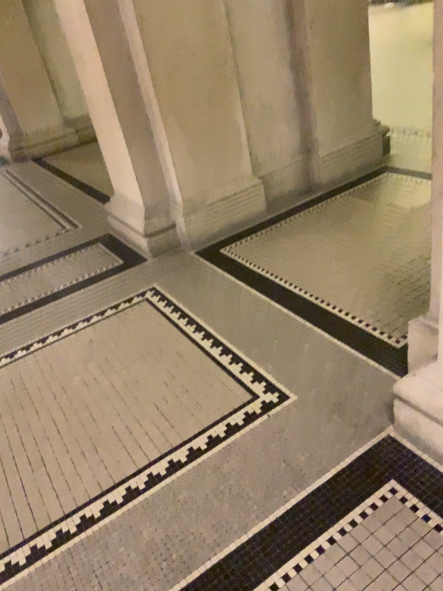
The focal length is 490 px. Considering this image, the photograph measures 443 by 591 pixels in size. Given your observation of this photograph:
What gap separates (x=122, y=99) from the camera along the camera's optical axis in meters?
2.77

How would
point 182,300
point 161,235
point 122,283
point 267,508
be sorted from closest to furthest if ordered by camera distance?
point 267,508 < point 182,300 < point 122,283 < point 161,235

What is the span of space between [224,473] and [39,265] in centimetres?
237

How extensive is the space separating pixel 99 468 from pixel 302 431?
2.35ft

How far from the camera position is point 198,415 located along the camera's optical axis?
6.05 feet

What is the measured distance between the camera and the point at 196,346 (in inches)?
87.5

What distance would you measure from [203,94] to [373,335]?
1692 mm

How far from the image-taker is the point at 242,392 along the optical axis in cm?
191

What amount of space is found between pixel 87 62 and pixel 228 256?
139 cm

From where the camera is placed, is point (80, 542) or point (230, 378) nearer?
point (80, 542)

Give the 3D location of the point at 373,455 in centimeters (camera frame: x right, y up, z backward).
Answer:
(48, -52, -154)

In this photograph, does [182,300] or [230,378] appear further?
[182,300]

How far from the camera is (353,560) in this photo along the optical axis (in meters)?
1.27

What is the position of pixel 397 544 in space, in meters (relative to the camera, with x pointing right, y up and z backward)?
(0.46, -0.67, -1.28)

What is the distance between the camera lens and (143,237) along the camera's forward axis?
3.18 metres

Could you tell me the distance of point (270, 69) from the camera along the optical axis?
3102 millimetres

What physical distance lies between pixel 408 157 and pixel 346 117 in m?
0.78

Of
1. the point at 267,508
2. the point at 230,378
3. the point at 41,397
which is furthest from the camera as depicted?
the point at 41,397

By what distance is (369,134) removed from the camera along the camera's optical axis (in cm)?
358

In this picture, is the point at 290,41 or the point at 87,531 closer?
the point at 87,531

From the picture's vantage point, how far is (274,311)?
7.69 feet

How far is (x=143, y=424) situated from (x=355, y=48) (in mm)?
2787

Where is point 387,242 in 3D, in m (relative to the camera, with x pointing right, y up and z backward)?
(0.92, 0.26, -2.71)
